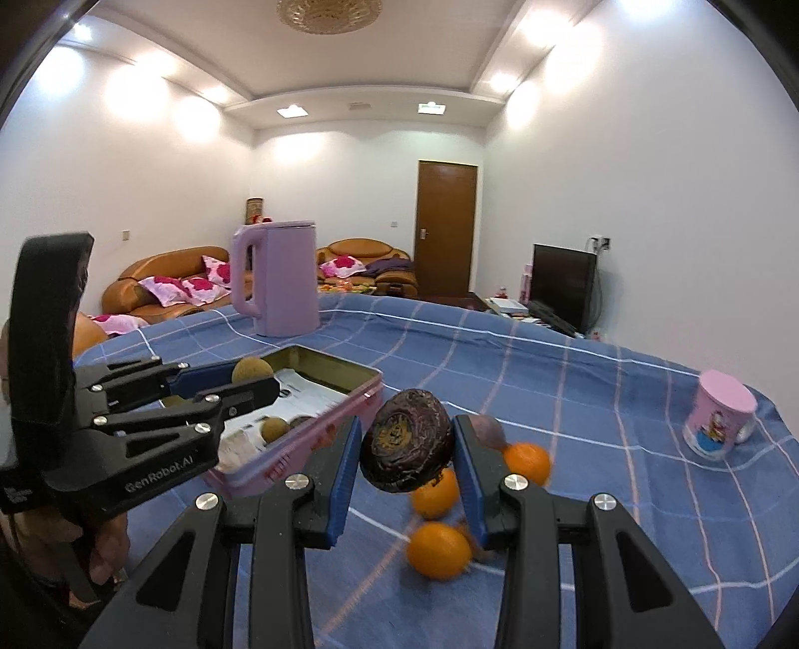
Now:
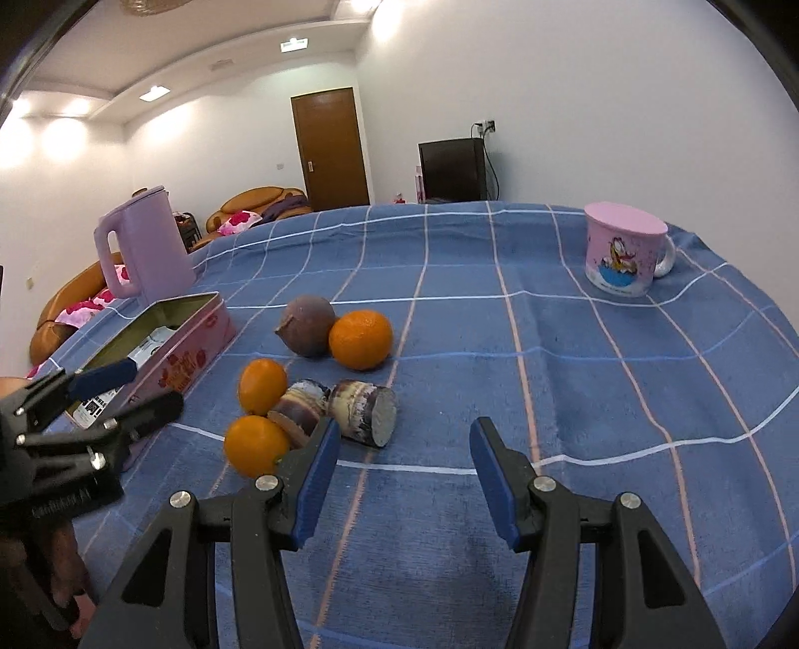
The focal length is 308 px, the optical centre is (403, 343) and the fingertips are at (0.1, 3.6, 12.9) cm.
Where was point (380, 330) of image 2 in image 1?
[545, 466]
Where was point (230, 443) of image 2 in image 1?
[417, 546]
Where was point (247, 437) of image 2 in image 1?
[437, 545]
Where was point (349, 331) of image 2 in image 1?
[521, 462]
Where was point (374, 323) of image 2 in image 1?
[539, 461]
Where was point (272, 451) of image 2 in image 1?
[460, 560]
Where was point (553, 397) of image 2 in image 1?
[655, 543]
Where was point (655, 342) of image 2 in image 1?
[724, 504]
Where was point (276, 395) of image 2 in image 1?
[450, 504]
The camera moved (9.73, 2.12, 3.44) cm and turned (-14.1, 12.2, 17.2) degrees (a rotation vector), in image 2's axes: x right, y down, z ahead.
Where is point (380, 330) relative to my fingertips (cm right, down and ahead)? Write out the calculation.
Same point in image 1: (545, 466)
Lens distortion: too large to triangulate
Depth by eye ≈ 21.2 cm
Right of the camera = (x − centre x) × depth / focal length = (380 − 403) × 21.2 / 308 = -1.6 cm
Down from the camera = (y − centre y) × depth / focal length = (330 − 343) × 21.2 / 308 = -0.9 cm
From the fingertips = (right, down, depth) − fingertips = (-1.6, -0.9, 21.2) − (0.1, 3.6, 12.9) = (-1.7, -4.5, 8.3) cm
Between the fingers? no
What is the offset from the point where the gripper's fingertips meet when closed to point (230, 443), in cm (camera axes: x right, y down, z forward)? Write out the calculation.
Same point in image 1: (417, 546)
Lens distortion: too large to triangulate
Depth by eye ≈ 14.0 cm
Right of the camera ≈ -9.3 cm
Down from the camera ≈ 5.3 cm
From the fingertips = (right, down, depth) − fingertips = (-9.3, 5.3, 14.0) − (0.1, 3.6, 12.9) = (-9.4, 1.7, 1.1) cm
Between the fingers? no
